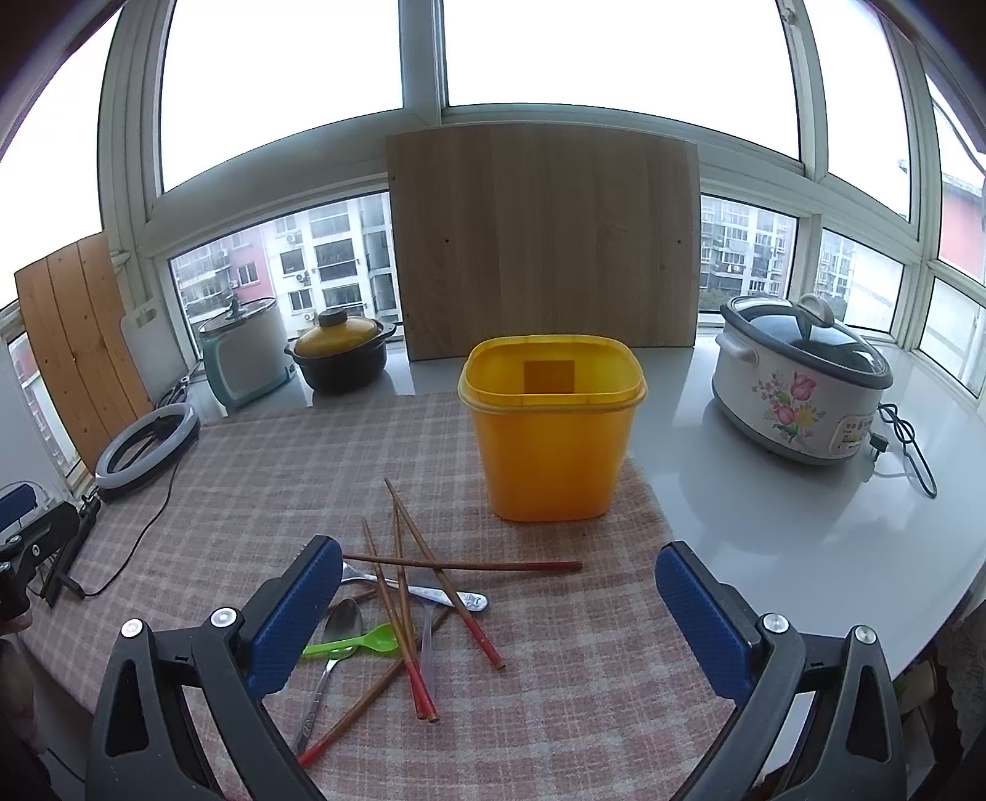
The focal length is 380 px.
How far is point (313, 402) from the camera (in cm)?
55.6
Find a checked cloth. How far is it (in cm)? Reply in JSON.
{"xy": [259, 469], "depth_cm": 42.7}
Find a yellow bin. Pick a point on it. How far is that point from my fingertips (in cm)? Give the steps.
Where the fingertips would meet: pixel (499, 533), depth ≈ 12.9 cm
Yellow bin: pixel (552, 444), depth ≈ 27.9 cm
Forward = object depth - fingertip depth = 27.9 - 12.9 = 15.0 cm
Right of the fingertips ≈ 4.1 cm
Down from the fingertips ≈ -2.5 cm
Distance = sqrt(forward^2 + right^2 + down^2) = sqrt(15.0^2 + 4.1^2 + (-2.5)^2) = 15.7 cm
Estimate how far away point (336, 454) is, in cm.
44.6
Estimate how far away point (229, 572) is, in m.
0.294
